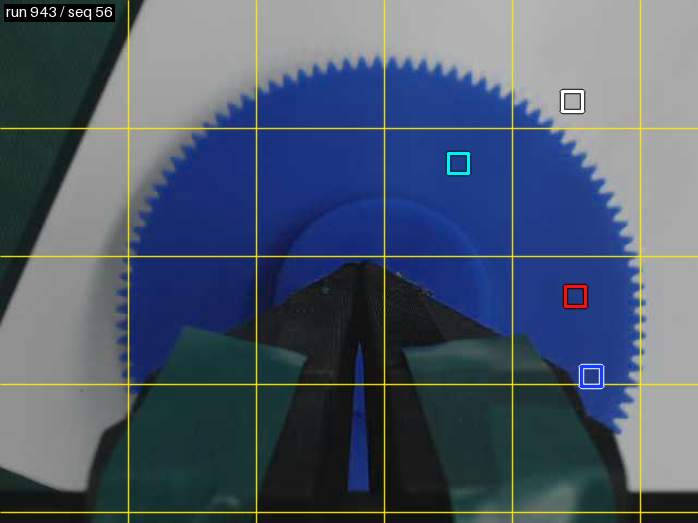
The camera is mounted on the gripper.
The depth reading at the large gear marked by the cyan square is 185mm.
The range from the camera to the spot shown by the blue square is 176mm.
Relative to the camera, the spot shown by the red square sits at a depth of 179mm.
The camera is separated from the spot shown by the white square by 210mm.
